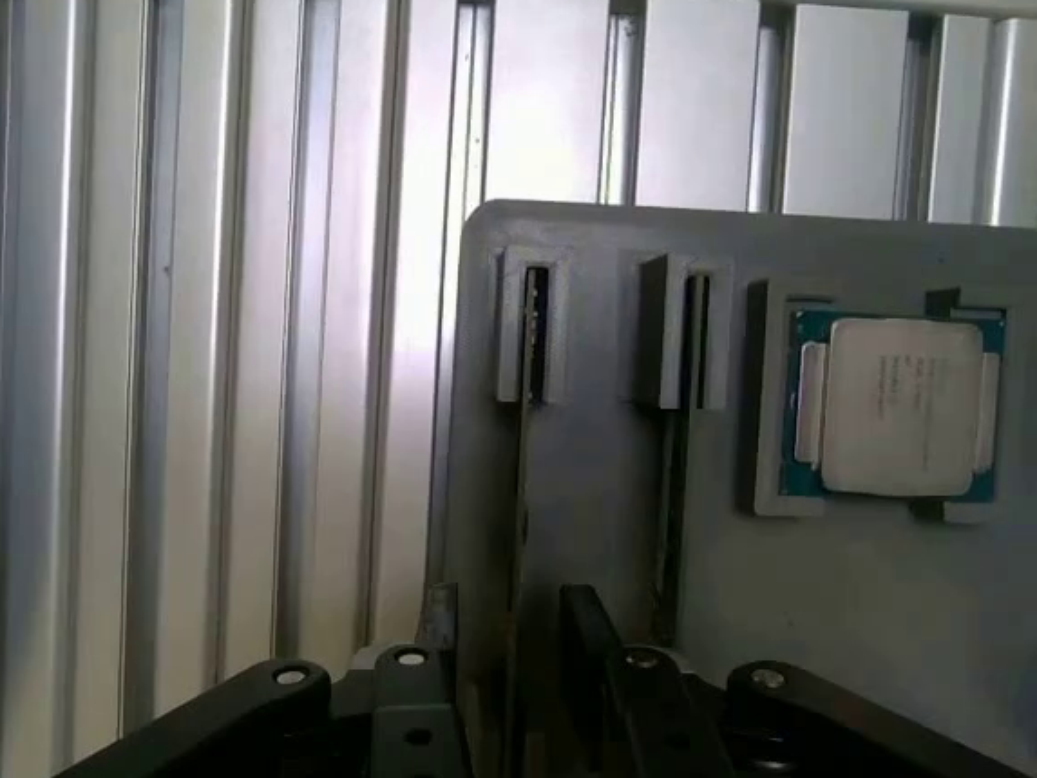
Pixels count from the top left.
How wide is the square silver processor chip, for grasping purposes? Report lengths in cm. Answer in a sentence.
That'd be about 4 centimeters.
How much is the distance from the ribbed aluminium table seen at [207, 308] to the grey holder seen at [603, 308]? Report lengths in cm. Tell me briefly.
Straight line: 10 centimeters.
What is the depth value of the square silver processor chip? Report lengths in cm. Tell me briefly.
Roughly 17 centimeters.
